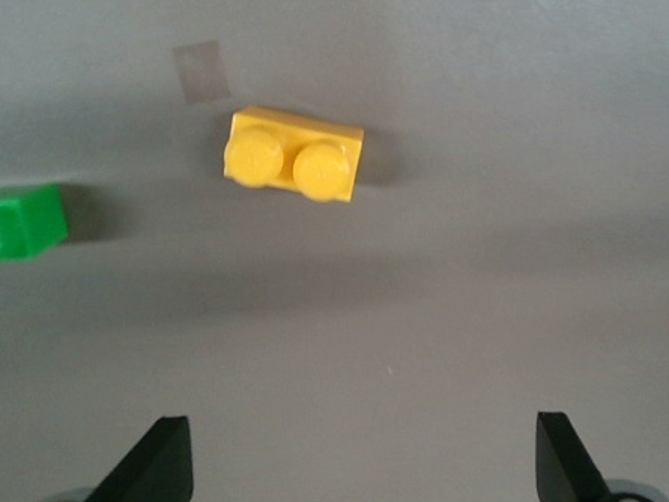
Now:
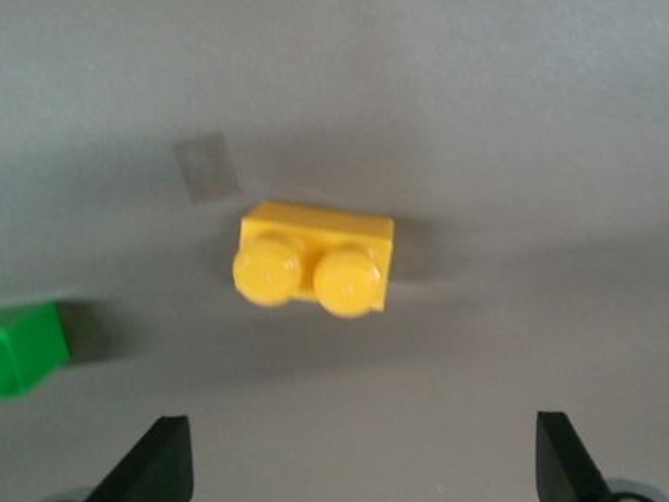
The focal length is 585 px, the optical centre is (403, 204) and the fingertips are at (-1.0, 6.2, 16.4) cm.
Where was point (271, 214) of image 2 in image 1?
[258, 113]
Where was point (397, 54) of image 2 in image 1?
out of view
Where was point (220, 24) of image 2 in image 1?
out of view
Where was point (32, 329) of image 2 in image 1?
[37, 204]
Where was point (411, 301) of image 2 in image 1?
[375, 201]
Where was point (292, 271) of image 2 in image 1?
[275, 158]
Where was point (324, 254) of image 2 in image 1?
[303, 147]
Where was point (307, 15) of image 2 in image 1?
out of view
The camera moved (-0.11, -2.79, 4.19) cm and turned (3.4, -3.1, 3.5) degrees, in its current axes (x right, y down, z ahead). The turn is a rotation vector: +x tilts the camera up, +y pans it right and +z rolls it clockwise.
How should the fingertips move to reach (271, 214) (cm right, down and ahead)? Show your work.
In image 1: (258, 113)
Lens distortion: small
Corrected for the turn = (258, 113) rotated by (-3.4, 3.1, -3.5) degrees = (288, 157)
Parallax in y = 157 - 214 = -57 px
Pixels from centre = 157 - 204 = -47 px
Depth = (focal length * move down - pixels from centre * move ahead) / parallax = (585 * (-2.79) - (-47) * 4.19) / (-57) = (-1632.15 - (-196.93)) / (-57) = -1435.22 / (-57) = 25.2 cm
Right of the camera = (x - centre x) * depth / focal length = (271 - 403) * 25.2 / 585 = -5.7 cm
Down from the camera = (y - centre y) * depth / focal length = (214 - 204) * 25.2 / 585 = 0.4 cm
From the fingertips = (right, down, depth) - fingertips = (-5.7, 0.4, 25.2) - (-1.0, 6.2, 16.4) = (-4.7, -5.8, 8.8) cm
If I closed now, would that point be between the fingertips? no
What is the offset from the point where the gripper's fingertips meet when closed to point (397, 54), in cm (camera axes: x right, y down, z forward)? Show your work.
In image 1: out of view, so can't triangulate
Estimated depth: about 26.1 cm
Right of the camera = (x - centre x) * depth / focal length = (397 - 403) * 26.1 / 585 = -0.3 cm
Down from the camera = (y - centre y) * depth / focal length = (54 - 204) * 26.1 / 585 = -6.7 cm
From the fingertips = (right, down, depth) - fingertips = (-0.3, -6.7, 26.1) - (-1.0, 6.2, 16.4) = (0.7, -12.9, 9.7) cm
If I closed now, would that point be between the fingertips? no
